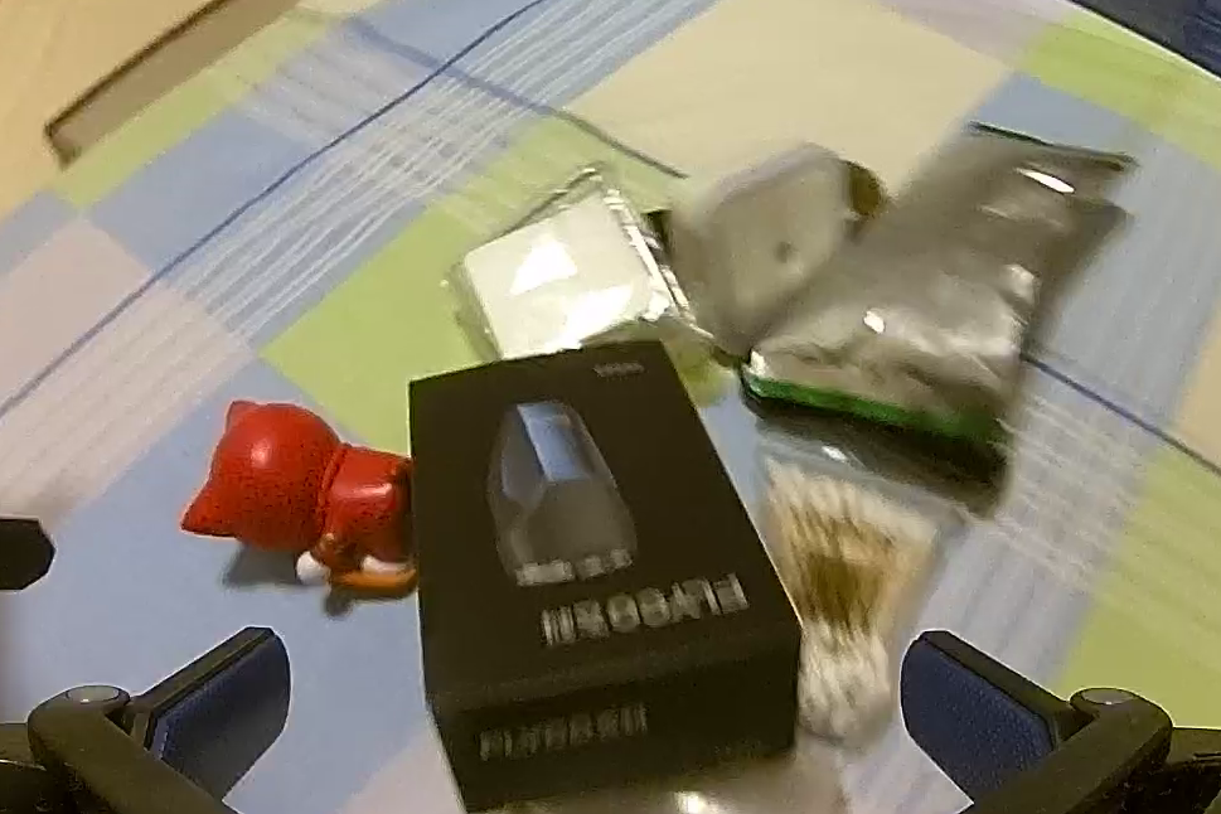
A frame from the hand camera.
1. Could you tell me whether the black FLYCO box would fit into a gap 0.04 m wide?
No
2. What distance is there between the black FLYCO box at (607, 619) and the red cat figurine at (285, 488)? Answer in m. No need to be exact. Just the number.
0.12
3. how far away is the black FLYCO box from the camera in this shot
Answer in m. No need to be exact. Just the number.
0.19
